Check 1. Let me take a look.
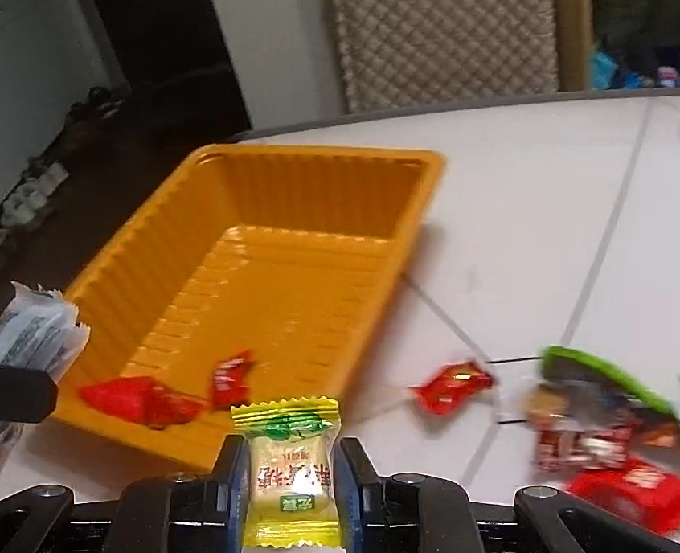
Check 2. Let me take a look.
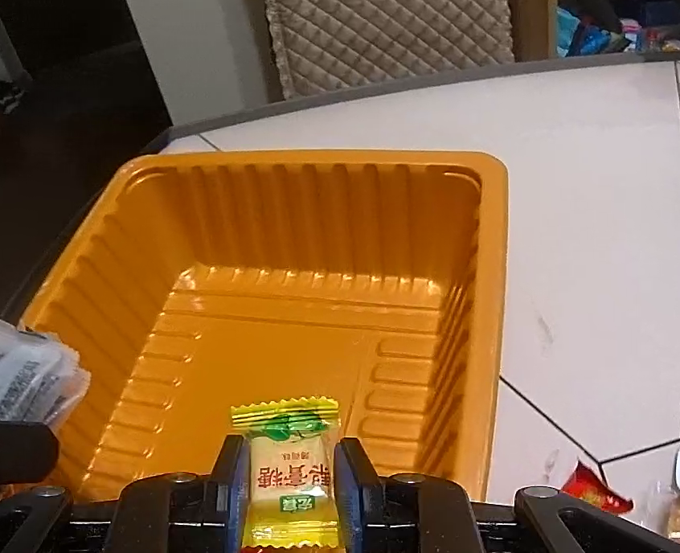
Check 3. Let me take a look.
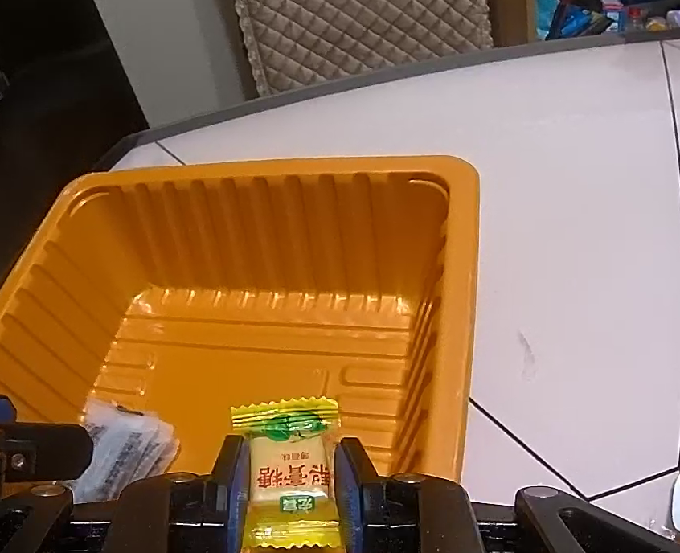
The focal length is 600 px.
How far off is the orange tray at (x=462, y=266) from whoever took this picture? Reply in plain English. Seen from the camera, the orange tray at (x=462, y=266) lies at a depth of 0.220 metres.
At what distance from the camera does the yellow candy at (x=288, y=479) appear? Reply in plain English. In camera coordinates, the yellow candy at (x=288, y=479) has a depth of 0.133 metres.
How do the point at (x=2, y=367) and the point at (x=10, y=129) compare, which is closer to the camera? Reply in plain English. In the comparison between the point at (x=2, y=367) and the point at (x=10, y=129), the closer to the camera is the point at (x=2, y=367).
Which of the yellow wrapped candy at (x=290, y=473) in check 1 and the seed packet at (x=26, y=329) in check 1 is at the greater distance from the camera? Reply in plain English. Between the yellow wrapped candy at (x=290, y=473) in check 1 and the seed packet at (x=26, y=329) in check 1, the one lying at greater depth is the seed packet.
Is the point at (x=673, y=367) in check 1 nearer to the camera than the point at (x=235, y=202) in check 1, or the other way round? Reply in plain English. Of the two, the point at (x=235, y=202) in check 1 and the point at (x=673, y=367) in check 1, the one nearest the camera is the point at (x=673, y=367) in check 1.
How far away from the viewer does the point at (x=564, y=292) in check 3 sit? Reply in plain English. The point at (x=564, y=292) in check 3 lies at roughly 0.286 metres from the camera.
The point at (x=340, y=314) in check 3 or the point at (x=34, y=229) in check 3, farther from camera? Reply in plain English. Of the two, the point at (x=340, y=314) in check 3 and the point at (x=34, y=229) in check 3, the farther is the point at (x=34, y=229) in check 3.
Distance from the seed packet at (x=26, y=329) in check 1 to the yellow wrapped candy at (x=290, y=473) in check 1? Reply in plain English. The estimated distance from the seed packet at (x=26, y=329) in check 1 to the yellow wrapped candy at (x=290, y=473) in check 1 is 0.122 metres.
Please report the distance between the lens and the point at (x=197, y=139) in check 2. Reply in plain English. Seen from the camera, the point at (x=197, y=139) in check 2 lies at a depth of 0.480 metres.
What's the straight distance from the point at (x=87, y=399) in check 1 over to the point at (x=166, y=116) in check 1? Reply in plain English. The 3D distance between the point at (x=87, y=399) in check 1 and the point at (x=166, y=116) in check 1 comes to 2.535 metres.
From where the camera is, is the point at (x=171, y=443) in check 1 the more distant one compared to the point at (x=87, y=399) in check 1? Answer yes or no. no
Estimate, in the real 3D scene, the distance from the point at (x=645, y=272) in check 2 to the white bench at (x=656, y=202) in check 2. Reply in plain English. The Euclidean distance from the point at (x=645, y=272) in check 2 to the white bench at (x=656, y=202) in check 2 measures 0.066 metres.
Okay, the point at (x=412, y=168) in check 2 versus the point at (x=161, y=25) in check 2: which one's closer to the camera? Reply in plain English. Comparing how far the point at (x=412, y=168) in check 2 and the point at (x=161, y=25) in check 2 are from the camera, the nearer is the point at (x=412, y=168) in check 2.
